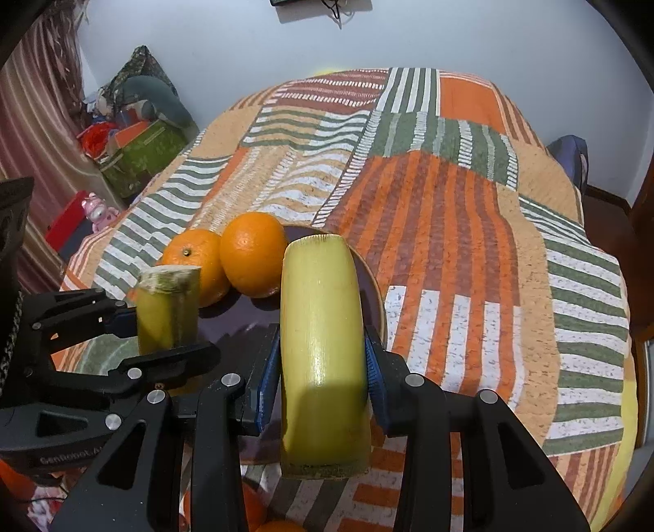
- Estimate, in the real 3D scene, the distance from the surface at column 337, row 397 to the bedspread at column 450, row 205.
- 211 millimeters
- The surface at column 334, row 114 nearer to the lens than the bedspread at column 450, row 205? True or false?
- False
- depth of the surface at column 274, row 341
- 102 millimeters
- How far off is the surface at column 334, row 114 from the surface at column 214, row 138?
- 222 millimeters
